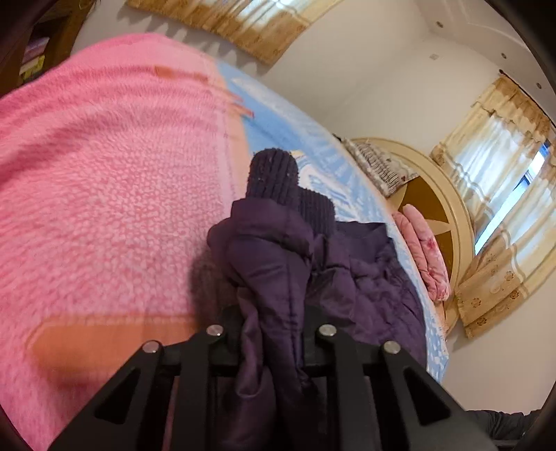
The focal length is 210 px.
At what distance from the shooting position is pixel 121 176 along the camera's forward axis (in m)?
0.116

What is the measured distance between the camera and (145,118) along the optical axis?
160 mm

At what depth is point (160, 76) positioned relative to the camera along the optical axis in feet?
0.744

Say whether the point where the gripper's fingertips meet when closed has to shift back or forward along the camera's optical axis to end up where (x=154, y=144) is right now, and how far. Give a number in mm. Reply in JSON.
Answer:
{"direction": "forward", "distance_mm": 24}

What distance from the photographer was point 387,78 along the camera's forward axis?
1.567 meters

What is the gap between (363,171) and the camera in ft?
4.176

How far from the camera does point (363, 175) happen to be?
1.167m

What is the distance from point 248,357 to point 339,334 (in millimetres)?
36

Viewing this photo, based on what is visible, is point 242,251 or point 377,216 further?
point 377,216

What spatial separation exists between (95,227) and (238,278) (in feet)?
0.285

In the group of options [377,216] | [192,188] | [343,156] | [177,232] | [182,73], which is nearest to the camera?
[177,232]

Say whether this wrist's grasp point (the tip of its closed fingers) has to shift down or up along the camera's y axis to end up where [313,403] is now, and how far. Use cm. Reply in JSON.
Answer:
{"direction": "down", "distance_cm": 3.1}

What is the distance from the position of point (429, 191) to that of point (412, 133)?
23.14 inches

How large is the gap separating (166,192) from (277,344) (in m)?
0.127

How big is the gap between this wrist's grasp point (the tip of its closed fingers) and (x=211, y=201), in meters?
0.092

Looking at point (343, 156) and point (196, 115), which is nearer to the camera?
point (196, 115)

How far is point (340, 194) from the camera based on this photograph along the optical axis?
0.490m

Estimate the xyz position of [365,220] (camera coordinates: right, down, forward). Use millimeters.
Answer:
(248, -47, 529)

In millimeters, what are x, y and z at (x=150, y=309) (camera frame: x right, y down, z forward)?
(-64, 37, 94)

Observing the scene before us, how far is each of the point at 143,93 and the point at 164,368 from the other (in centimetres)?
26.8

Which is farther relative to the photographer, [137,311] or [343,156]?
[343,156]

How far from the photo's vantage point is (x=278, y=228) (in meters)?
0.101

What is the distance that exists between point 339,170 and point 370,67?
197.0 centimetres

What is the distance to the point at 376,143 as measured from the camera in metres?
1.603

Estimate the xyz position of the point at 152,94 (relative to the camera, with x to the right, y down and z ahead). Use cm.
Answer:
(-14.6, -17.6, 18.8)

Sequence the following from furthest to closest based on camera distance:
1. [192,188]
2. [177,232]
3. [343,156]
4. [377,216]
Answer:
[343,156] → [377,216] → [192,188] → [177,232]

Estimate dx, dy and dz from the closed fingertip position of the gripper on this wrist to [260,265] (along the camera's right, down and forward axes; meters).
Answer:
(-0.005, -0.023, -0.038)
